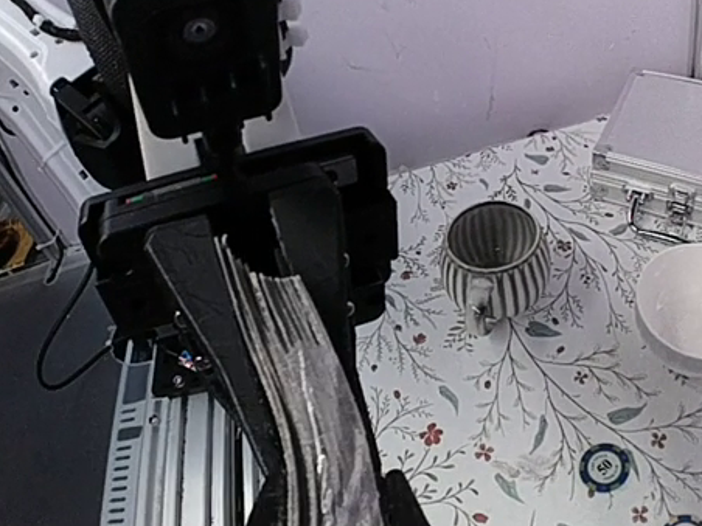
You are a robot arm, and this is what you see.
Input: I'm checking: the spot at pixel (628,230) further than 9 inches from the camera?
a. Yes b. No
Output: a. Yes
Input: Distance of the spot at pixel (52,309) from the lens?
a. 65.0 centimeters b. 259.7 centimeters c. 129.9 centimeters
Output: a. 65.0 centimeters
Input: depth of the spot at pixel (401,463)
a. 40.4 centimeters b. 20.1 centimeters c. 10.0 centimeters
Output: a. 40.4 centimeters
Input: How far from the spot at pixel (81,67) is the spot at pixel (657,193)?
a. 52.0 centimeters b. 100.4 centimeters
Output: a. 52.0 centimeters
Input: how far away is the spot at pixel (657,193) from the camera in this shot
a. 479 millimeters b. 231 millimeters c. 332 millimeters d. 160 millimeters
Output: a. 479 millimeters
